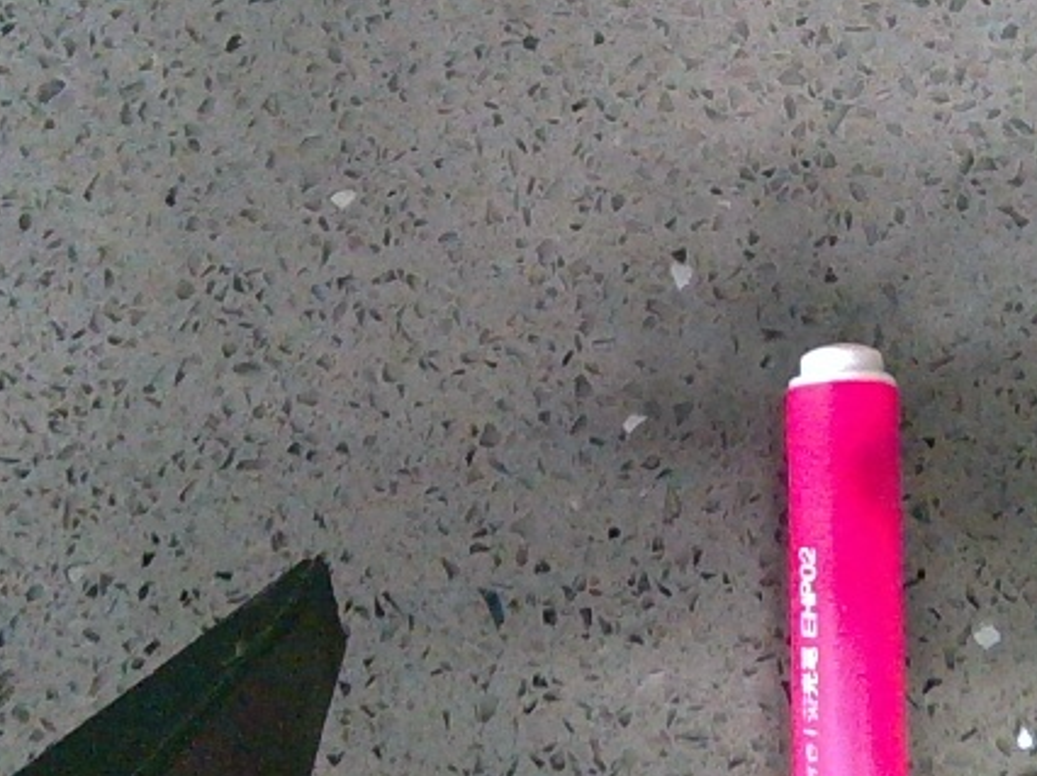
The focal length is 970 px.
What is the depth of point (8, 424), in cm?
14.3
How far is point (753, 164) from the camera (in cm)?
14.6
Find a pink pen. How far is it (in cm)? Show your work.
Location: (845, 655)
Edges: (790, 647), (905, 644)
Size in the image = √((905 - 790)² + (647 - 644)²) = 115 px
Physical size ≈ 1.5 cm
Depth = focal length · physical size / size in the image = 970 · 1.5 / 115 = 12.7 cm
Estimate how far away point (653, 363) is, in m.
0.14
